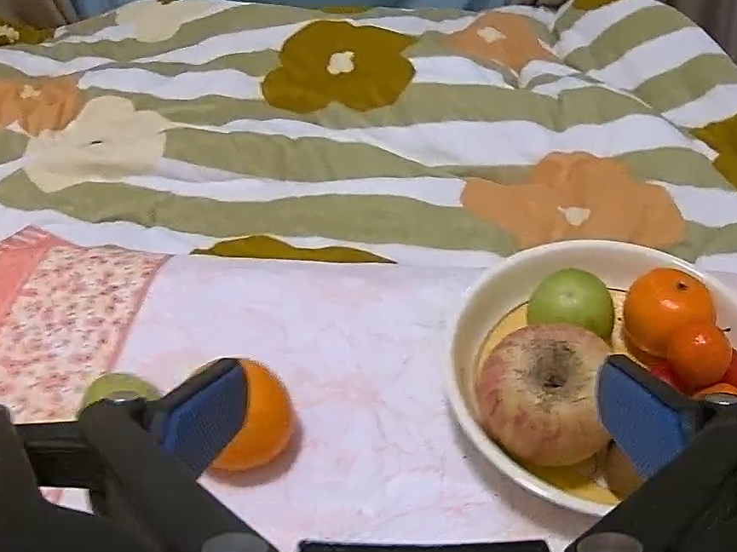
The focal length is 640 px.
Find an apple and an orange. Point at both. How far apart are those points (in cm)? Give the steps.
Apple: pixel (534, 386), depth ≈ 28.0 cm
Orange: pixel (269, 421), depth ≈ 29.6 cm
Difference in the image plane ≈ 12.8 cm
Depth difference = 29.6 - 28.0 = 1.6 cm
Distance = √(difference in the image plane² + depth difference²) = √(12.8² + 1.6²) = 12.9 cm
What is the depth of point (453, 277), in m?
0.44
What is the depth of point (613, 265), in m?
0.41
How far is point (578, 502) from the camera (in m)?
0.26
